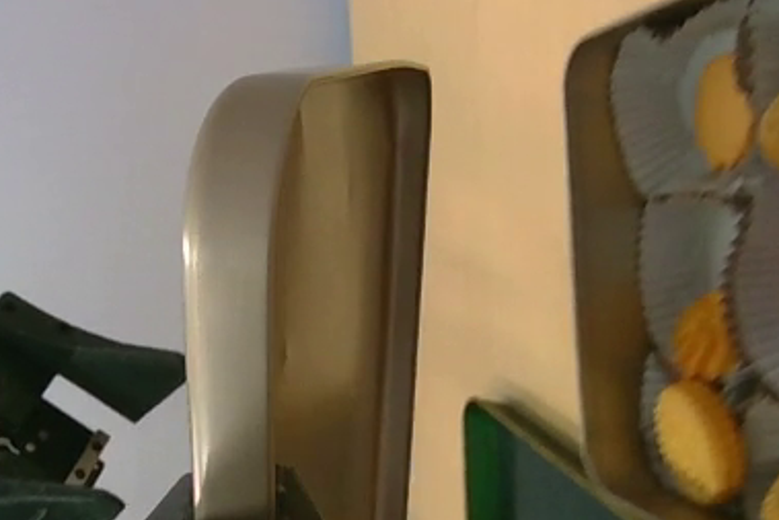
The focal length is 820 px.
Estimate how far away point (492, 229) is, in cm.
53.2
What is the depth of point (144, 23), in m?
0.768
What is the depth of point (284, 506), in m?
0.117
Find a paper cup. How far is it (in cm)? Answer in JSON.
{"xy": [658, 68], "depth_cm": 29.4}
